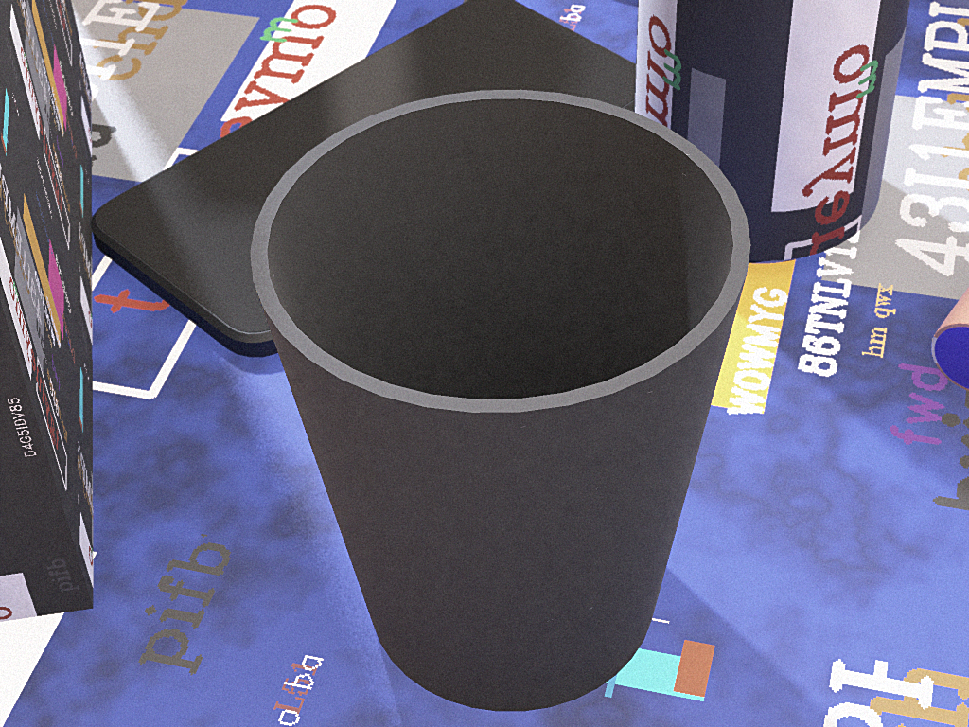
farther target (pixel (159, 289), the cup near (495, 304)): Pixel (159, 289)
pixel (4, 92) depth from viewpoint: 356 millimeters
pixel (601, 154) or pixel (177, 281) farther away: Pixel (177, 281)
